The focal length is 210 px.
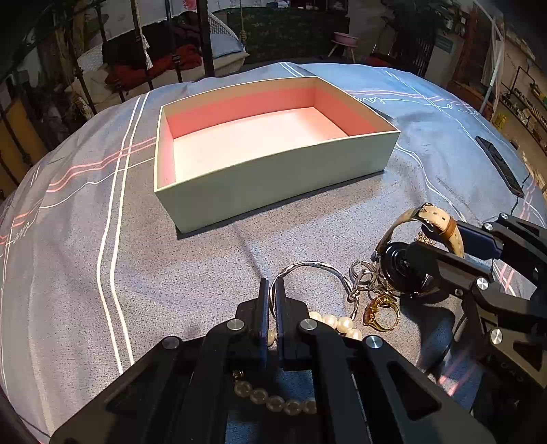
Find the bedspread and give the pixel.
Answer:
[85,239]

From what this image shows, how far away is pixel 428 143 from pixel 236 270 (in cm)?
28.7

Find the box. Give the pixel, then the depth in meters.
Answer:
(274, 178), 0.137 meters

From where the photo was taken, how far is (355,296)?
0.118 metres

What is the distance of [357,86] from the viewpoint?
0.298m

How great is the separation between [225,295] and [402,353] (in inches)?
4.56

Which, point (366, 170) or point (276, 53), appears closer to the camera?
point (366, 170)

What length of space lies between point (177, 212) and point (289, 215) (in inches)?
3.10

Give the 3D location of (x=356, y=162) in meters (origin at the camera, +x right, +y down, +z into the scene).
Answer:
(0.068, -0.056, 0.157)

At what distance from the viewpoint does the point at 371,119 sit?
169mm

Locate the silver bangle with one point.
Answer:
[309,268]

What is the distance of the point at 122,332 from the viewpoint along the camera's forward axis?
99 mm

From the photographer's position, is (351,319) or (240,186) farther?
(240,186)

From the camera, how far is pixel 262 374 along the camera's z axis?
9.4cm

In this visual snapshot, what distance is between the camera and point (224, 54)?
926mm

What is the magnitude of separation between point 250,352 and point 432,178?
9.36 inches

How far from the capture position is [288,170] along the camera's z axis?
0.448 feet

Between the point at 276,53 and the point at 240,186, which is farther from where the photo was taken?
the point at 276,53

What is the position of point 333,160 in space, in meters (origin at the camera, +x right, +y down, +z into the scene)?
(0.044, -0.051, 0.145)

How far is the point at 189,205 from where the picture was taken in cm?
12.7
